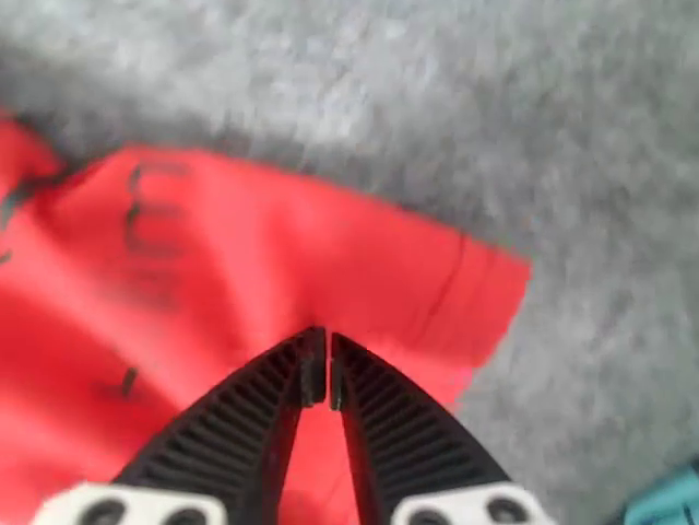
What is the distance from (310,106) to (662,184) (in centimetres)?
8.4

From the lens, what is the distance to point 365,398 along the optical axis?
0.344ft

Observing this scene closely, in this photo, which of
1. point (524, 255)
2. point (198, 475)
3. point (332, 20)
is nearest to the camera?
point (198, 475)

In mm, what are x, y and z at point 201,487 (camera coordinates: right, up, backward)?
(-25, -36, -79)

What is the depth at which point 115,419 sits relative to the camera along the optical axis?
0.467 feet

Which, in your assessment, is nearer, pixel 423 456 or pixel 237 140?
pixel 423 456

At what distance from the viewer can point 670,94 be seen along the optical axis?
107 mm

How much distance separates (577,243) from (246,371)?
8.6 centimetres

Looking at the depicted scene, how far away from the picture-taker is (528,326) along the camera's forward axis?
0.444ft

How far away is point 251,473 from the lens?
0.083m

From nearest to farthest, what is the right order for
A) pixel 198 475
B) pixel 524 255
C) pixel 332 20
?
pixel 198 475
pixel 332 20
pixel 524 255

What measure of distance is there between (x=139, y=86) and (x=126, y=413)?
3.58 inches

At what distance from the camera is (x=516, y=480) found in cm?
16.3

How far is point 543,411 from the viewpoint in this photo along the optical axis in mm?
149

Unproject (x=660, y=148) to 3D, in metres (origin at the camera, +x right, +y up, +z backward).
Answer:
(0.068, 0.026, -0.112)

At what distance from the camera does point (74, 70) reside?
0.110 meters

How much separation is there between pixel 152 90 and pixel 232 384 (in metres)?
0.068

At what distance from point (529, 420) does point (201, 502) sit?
10.9 cm

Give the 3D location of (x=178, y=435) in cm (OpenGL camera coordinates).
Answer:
(-3.3, -3.1, -8.9)

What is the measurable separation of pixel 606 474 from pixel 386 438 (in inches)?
4.20

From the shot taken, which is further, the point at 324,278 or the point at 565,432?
the point at 565,432

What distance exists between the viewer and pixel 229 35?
0.348 feet
